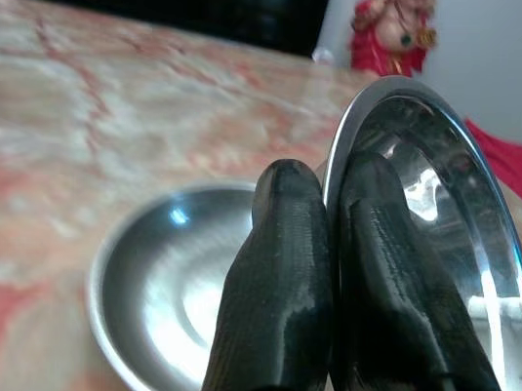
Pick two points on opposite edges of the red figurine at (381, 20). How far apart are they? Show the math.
Real span ~ 26.5 cm
Edge pixels: (352, 20), (426, 22)
Apparent span = sqrt((426 - 352)**2 + (22 - 20)**2) = 74 px
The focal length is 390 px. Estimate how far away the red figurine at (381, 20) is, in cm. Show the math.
Distance = focal length * real span / apparent span = 390 * 26.5 / 74 = 139.7 cm
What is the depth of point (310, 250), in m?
0.065
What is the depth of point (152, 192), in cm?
33.6
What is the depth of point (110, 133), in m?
0.407
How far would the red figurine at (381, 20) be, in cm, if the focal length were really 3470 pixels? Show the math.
Distance = focal length * real span / apparent span = 3470 * 26.5 / 74 = 1242.6 cm
